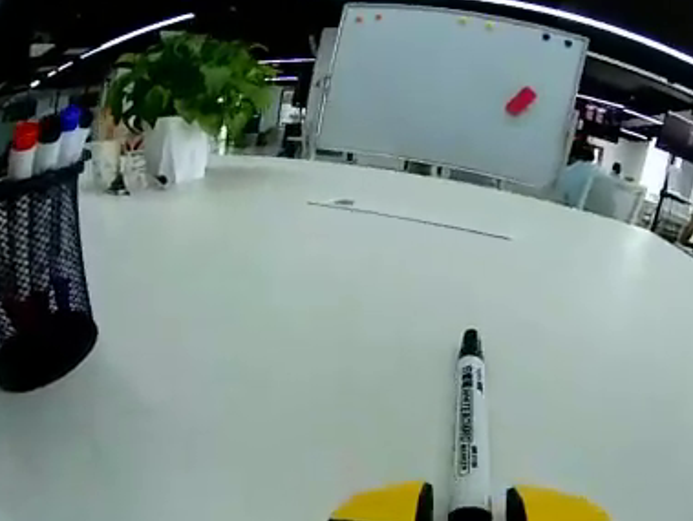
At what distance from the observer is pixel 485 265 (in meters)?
0.35

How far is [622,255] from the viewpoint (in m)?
0.48

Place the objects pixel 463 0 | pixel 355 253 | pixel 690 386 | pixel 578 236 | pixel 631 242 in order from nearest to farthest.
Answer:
pixel 690 386 → pixel 355 253 → pixel 578 236 → pixel 631 242 → pixel 463 0

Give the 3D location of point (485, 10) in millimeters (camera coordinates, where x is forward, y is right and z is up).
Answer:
(3644, 1355, 3023)

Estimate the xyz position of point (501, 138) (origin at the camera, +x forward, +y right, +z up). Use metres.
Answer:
(1.198, 0.503, 0.434)

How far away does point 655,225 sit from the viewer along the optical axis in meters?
2.55

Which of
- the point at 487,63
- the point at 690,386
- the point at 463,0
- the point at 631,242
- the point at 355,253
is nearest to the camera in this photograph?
the point at 690,386

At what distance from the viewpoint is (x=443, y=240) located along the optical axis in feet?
1.39

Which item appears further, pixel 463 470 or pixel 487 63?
pixel 487 63

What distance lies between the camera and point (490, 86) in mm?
1161

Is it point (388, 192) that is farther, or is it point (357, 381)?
point (388, 192)

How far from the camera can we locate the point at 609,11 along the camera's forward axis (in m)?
2.65

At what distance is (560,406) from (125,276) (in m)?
0.32

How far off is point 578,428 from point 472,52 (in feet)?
4.35

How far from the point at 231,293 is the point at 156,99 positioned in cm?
51.0

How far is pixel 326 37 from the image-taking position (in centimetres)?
489.3

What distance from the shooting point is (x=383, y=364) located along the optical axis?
19.2 cm

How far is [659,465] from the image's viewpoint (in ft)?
0.36

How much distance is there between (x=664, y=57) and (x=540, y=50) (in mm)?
4205

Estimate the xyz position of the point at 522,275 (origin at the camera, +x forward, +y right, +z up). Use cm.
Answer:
(33.9, 16.6, -1.2)

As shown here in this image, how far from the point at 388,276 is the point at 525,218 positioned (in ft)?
1.39

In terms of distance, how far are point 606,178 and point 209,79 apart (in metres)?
2.35
